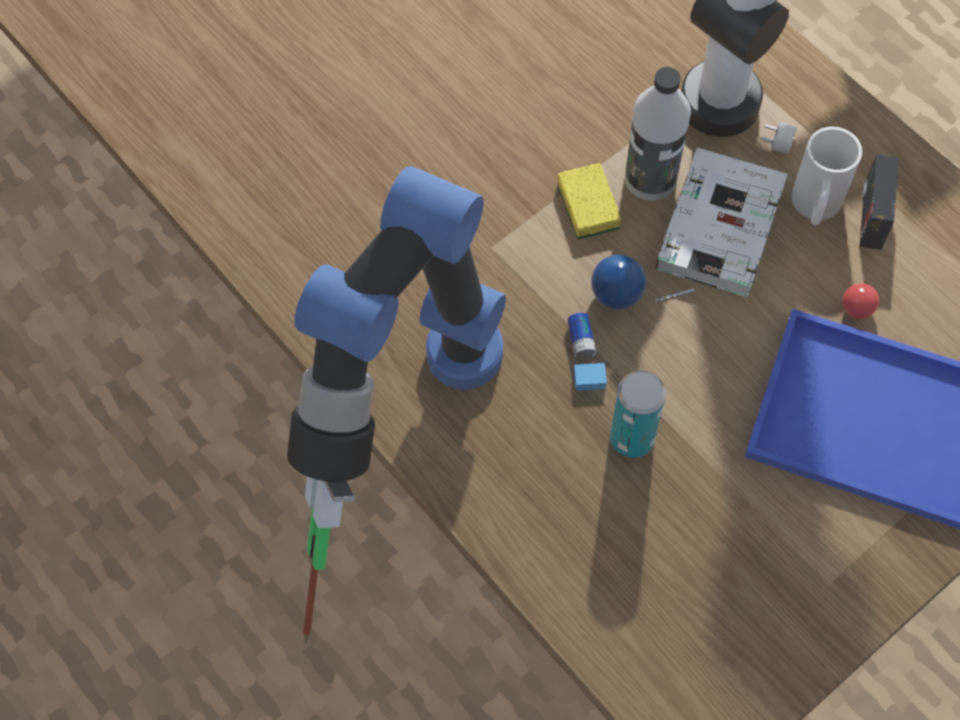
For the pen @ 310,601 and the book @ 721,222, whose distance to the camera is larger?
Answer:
The book
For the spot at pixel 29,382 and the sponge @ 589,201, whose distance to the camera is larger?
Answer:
The spot at pixel 29,382
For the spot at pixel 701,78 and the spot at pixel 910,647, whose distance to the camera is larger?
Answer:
The spot at pixel 910,647
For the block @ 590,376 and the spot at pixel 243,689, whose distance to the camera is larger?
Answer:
The spot at pixel 243,689
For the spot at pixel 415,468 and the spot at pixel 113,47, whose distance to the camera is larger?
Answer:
The spot at pixel 113,47
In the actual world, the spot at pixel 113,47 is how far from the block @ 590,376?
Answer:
81 cm
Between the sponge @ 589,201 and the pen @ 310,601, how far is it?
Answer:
63 cm
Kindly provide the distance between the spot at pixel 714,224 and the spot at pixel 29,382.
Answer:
151 cm
